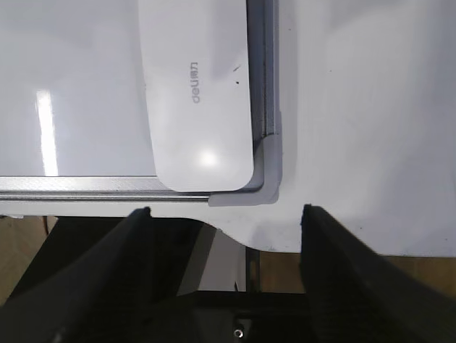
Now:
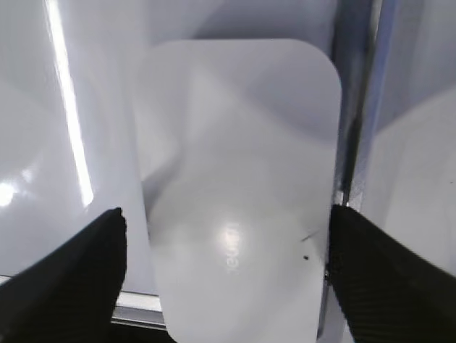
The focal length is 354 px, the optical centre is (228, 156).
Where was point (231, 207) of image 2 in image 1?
[192, 54]
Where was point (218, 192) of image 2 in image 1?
[184, 44]
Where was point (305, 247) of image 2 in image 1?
[235, 75]
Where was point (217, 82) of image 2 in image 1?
out of view
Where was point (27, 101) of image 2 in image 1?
[67, 34]
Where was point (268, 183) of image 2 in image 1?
[211, 34]
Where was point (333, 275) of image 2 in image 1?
on the gripper
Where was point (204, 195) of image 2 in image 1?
[176, 48]
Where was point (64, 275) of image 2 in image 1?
on the gripper
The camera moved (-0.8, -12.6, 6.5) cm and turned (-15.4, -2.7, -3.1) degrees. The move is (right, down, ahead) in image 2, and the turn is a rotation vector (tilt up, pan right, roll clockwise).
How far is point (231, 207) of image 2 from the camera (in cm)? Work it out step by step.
Match in image 1: (192, 54)
Lens distortion: small
With the camera's turn undone = (192, 54) rotated by (15.4, 2.7, 3.1) degrees = (214, -62)
Shift in y = -62 - 207 = -269 px
Pixels from centre = -62 - 156 = -218 px
Depth = (focal length · move down - pixels from centre · move ahead) / shift = (354 · (-12.6) - (-218) · 6.5) / (-269) = (-4460.4 - (-1417)) / (-269) = -3043.4 / (-269) = 11.3 cm
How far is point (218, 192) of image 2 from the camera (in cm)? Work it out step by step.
Match in image 1: (184, 44)
Lens distortion: small
With the camera's turn undone = (184, 44) rotated by (15.4, 2.7, 3.1) degrees = (206, -75)
Shift in y = -75 - 192 = -267 px
Pixels from centre = -75 - 156 = -231 px
Depth = (focal length · move down - pixels from centre · move ahead) / shift = (354 · (-12.6) - (-231) · 6.5) / (-267) = (-4460.4 - (-1501.5)) / (-267) = -2958.9 / (-267) = 11.1 cm
